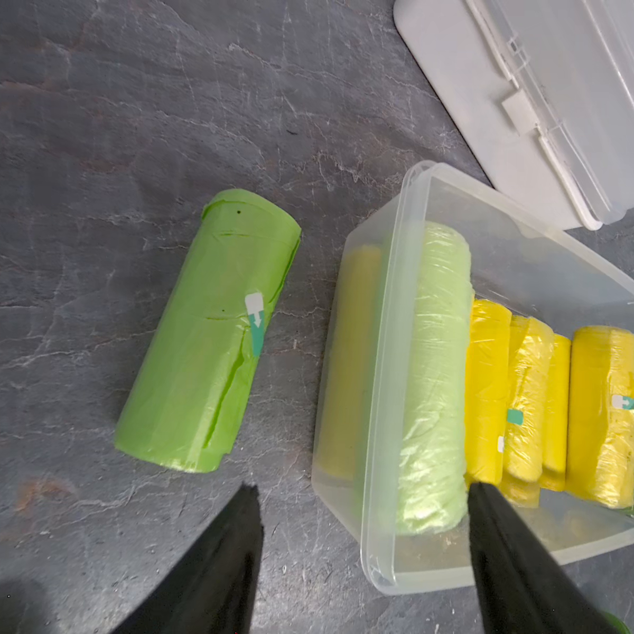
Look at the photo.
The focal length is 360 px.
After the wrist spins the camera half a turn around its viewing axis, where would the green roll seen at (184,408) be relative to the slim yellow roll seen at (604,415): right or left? right
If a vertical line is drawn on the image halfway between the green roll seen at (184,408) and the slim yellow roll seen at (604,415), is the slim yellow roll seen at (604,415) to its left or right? right
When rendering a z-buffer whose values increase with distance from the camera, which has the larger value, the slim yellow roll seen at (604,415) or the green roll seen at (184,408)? the slim yellow roll
